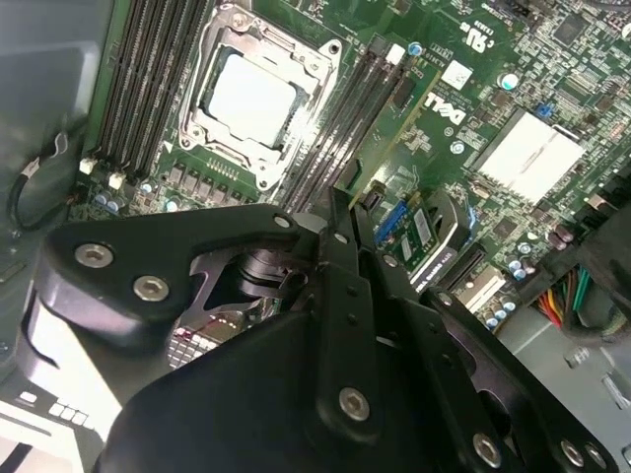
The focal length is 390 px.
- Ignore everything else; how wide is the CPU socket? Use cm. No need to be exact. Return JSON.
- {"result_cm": 8}
